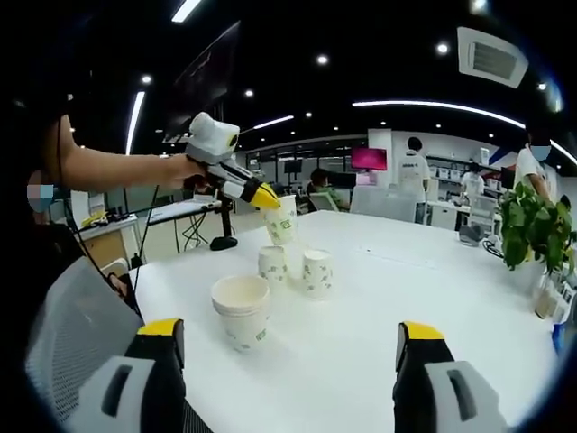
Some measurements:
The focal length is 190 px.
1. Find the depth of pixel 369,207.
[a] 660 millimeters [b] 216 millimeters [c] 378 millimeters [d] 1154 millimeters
d
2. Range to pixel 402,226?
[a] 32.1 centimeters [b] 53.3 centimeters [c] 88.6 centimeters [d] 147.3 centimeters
c
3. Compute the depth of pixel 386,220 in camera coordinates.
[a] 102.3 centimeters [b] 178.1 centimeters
a
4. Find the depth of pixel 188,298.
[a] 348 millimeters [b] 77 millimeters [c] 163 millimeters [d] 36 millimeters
a
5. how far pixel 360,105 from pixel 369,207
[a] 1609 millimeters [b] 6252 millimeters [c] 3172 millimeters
c
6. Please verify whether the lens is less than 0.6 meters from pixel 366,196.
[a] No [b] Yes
a
